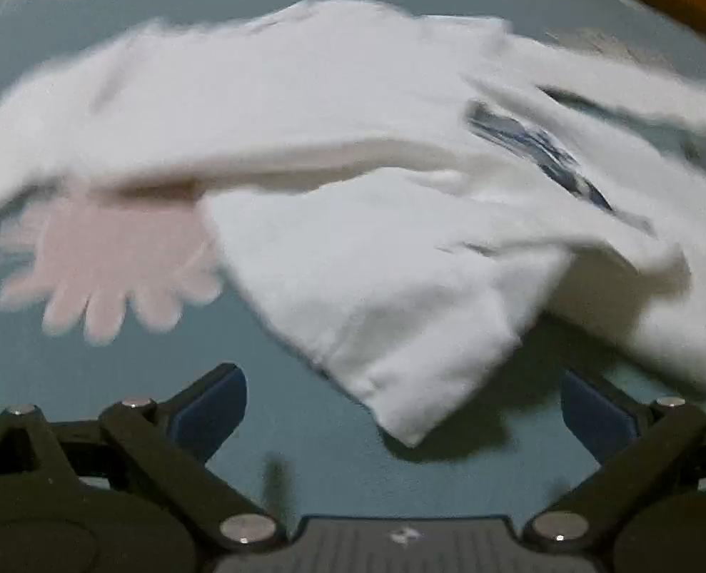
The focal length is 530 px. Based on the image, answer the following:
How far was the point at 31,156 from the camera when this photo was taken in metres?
0.289

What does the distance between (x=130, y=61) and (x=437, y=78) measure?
0.260m

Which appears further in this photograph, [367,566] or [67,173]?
[67,173]

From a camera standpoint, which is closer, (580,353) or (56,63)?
(580,353)

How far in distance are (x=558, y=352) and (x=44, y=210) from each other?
0.278 m

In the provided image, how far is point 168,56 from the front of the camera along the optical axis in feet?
1.314

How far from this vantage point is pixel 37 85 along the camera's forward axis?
35.2cm

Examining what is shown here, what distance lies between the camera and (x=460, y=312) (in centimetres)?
19.7

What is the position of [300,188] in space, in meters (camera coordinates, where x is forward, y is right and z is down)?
(0.283, -0.029, -0.052)

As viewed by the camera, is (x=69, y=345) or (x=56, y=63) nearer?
(x=69, y=345)

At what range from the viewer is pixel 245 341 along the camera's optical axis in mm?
222

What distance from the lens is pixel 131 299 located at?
22.9cm

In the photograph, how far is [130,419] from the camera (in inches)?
3.73

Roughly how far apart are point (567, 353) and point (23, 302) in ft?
0.841

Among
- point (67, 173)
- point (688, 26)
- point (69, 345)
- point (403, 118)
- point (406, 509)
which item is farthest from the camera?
point (688, 26)

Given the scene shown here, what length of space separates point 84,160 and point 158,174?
57 mm

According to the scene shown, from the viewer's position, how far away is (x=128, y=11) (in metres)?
0.488

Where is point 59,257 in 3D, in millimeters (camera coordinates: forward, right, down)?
(238, -148, -12)

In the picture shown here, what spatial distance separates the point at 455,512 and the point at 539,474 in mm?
38

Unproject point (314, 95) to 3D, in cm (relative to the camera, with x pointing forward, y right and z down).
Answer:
(36.9, -3.0, -13.7)

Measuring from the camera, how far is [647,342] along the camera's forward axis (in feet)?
0.708

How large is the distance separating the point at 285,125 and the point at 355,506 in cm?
23.7

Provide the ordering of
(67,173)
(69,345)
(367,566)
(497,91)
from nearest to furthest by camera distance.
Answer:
(367,566)
(69,345)
(67,173)
(497,91)
